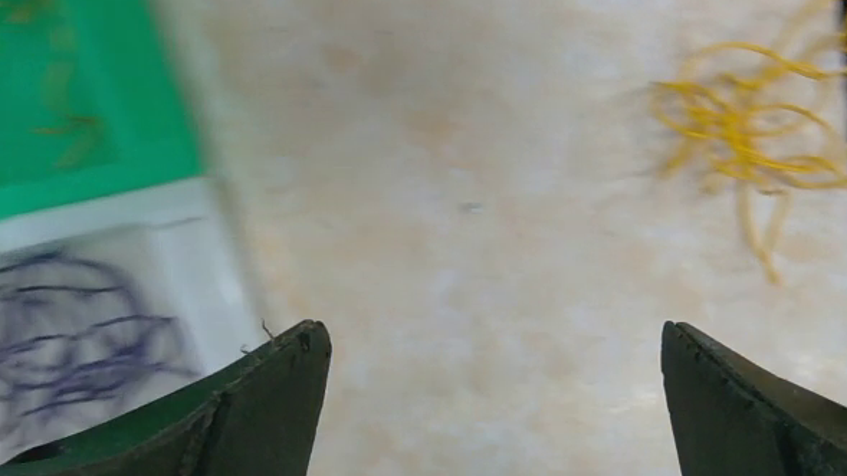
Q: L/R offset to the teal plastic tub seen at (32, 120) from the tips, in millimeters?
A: left: 203mm
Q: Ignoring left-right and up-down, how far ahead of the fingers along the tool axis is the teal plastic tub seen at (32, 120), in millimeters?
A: 140mm
